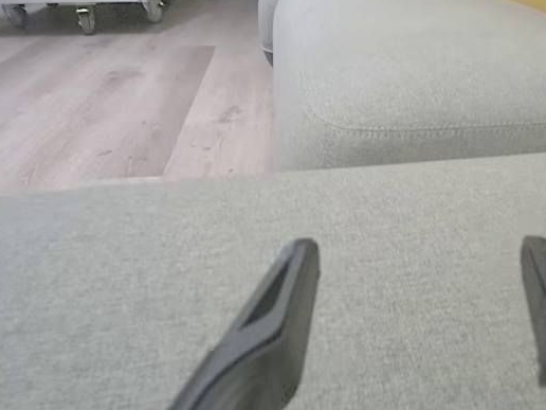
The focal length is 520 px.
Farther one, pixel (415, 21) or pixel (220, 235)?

pixel (415, 21)

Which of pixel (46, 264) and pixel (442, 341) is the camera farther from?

pixel (46, 264)

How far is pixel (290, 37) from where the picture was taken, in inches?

roughly 35.7 in

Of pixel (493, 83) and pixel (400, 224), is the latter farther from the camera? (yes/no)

no

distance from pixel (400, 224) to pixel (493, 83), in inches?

roughly 14.6 in

